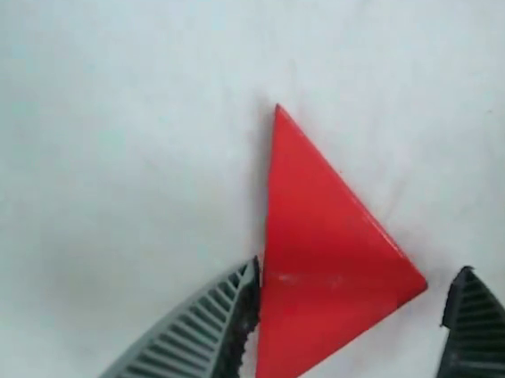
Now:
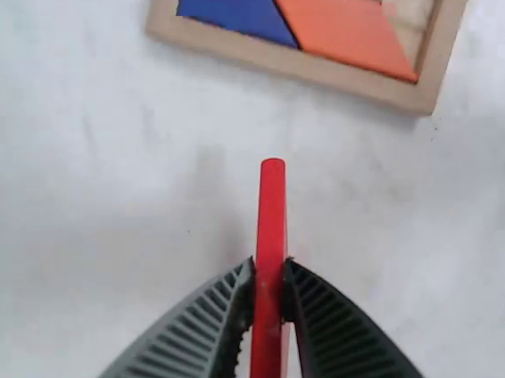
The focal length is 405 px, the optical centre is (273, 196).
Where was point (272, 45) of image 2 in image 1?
out of view
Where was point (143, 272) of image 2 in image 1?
[407, 191]
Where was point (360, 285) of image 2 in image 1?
out of view
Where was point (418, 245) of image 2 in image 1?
out of view
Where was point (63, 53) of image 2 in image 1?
out of view
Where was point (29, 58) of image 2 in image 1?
out of view
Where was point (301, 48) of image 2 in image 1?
out of view
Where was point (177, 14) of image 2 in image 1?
out of view
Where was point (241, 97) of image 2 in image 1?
out of view
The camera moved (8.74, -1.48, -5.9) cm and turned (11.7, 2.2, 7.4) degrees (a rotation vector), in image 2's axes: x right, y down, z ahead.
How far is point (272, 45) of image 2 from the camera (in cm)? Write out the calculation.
Same point in image 1: out of view, so can't triangulate
Depth ≈ 15.6 cm
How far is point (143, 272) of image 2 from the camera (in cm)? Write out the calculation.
Same point in image 1: (407, 191)
Lens distortion: small
With the camera's turn undone = (407, 191) rotated by (-11.7, -2.2, -7.4) degrees = (395, 258)
Shift in x = 395 - 143 = 252 px
Pixels from centre = 395 - 273 = 122 px
Depth = (focal length * move right - pixels from centre * move ahead) / shift = (405 * 8.74 - 122 * (-5.9)) / 252 = (3539.7 - (-719.8)) / 252 = 4259.5 / 252 = 16.9 cm
